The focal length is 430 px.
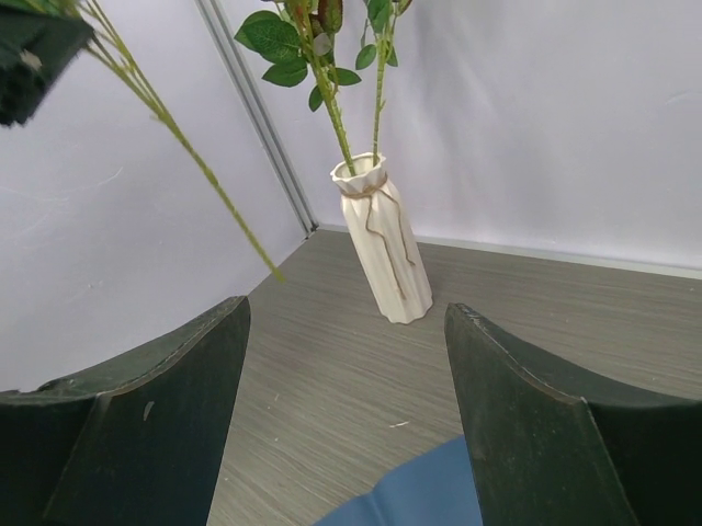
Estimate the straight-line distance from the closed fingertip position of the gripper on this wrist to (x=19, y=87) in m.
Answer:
0.287

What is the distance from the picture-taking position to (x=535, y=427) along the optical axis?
7.8cm

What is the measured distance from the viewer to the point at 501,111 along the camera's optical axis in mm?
574

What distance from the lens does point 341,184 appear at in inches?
20.17

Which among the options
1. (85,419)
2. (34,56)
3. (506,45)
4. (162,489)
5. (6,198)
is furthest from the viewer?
(6,198)

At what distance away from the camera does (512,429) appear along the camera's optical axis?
8.9 centimetres

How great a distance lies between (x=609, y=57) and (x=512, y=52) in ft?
0.349

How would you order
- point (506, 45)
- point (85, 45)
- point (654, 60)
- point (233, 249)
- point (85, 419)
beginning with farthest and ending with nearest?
point (233, 249) → point (506, 45) → point (654, 60) → point (85, 45) → point (85, 419)

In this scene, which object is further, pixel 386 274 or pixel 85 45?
pixel 386 274

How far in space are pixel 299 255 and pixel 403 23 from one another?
46.8cm

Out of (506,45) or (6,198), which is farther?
(6,198)

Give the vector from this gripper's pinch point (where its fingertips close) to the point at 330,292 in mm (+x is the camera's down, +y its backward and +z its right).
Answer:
(33, -596, -35)

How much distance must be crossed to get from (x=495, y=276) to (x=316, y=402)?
315 millimetres

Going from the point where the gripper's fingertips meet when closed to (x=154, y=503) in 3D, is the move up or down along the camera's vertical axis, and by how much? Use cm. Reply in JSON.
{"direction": "down", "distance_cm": 2.9}

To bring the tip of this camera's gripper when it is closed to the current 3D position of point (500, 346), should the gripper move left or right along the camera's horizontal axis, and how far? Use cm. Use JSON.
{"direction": "right", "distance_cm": 3.8}

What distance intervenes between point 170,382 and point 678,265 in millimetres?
655

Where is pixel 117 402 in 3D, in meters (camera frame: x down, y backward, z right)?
(0.023, -0.069, -0.038)

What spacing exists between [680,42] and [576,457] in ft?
1.719

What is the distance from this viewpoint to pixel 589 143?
531 millimetres

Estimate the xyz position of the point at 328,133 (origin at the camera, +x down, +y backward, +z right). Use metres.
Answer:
(-0.240, -0.796, -0.045)

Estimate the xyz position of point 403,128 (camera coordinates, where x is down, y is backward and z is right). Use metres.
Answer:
(-0.215, -0.688, 0.081)

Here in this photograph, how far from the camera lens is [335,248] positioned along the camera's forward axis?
0.859m

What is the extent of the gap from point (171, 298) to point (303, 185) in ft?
1.181

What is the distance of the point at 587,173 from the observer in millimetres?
555

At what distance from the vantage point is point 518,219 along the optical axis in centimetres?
66.4

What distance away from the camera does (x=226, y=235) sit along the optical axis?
0.851m
